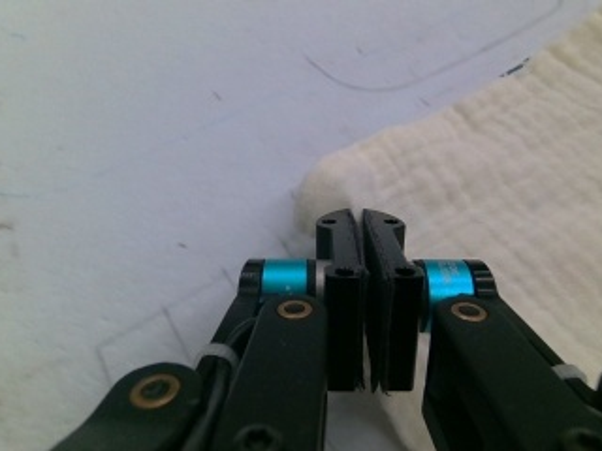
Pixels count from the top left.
* **the point at (57, 130) camera range (cm):** 15.2
* **the point at (275, 46) depth (cm):** 17.8
* **estimated 3D distance, the point at (271, 230) to the point at (153, 196) (cm):** 4.2
* **farther one between the point at (153, 196) and the point at (290, 305):** point at (153, 196)
* **the point at (584, 36) distance to camera (cm):** 18.1
* **distance the point at (275, 46) to the point at (57, 130) (cm):** 9.4
* **viewer distance to the point at (271, 230) (cm):** 13.1
